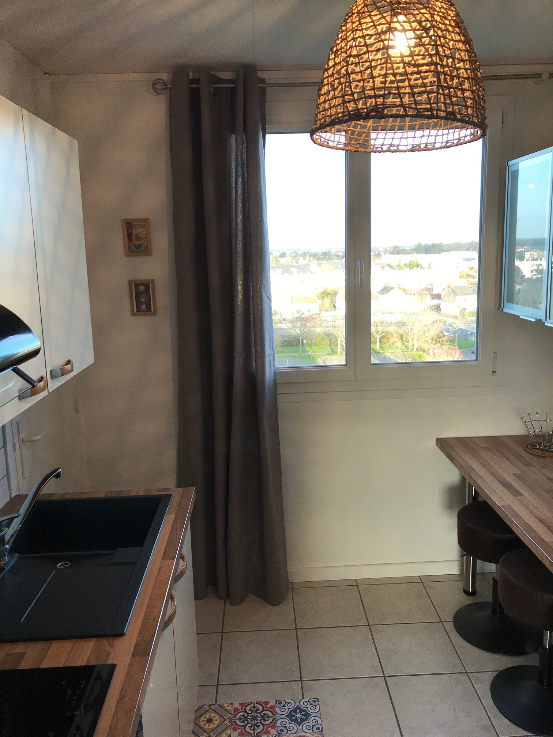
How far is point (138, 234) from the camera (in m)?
2.737
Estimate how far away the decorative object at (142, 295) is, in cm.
279.7
